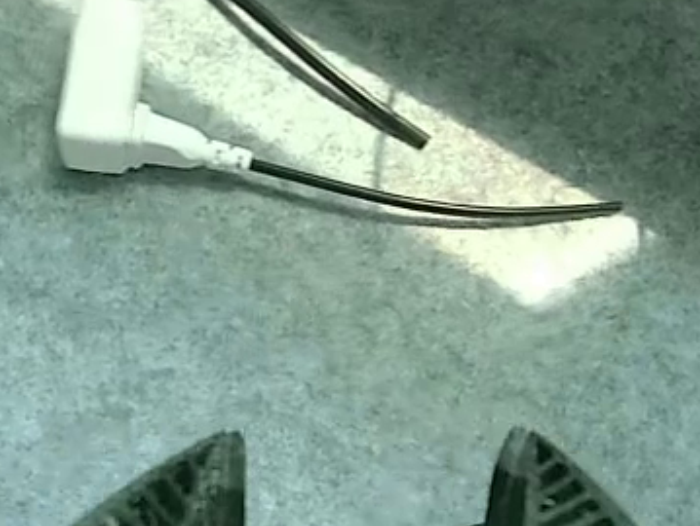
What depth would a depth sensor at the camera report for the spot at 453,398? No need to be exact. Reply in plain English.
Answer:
The camera's distance to the spot at 453,398 comes out to 28 cm.
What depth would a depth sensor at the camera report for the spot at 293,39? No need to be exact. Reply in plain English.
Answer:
The camera's distance to the spot at 293,39 comes out to 29 cm.
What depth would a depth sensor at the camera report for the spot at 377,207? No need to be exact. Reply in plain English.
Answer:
The camera's distance to the spot at 377,207 comes out to 29 cm.
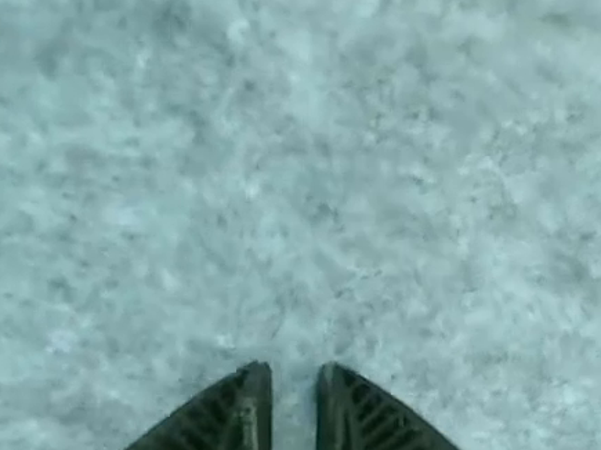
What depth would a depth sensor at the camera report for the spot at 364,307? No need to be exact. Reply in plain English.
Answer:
The camera's distance to the spot at 364,307 comes out to 11 cm.
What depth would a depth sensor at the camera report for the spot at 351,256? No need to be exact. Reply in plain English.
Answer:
The camera's distance to the spot at 351,256 comes out to 11 cm.
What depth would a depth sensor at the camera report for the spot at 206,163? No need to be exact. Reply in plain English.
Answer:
The camera's distance to the spot at 206,163 comes out to 11 cm.
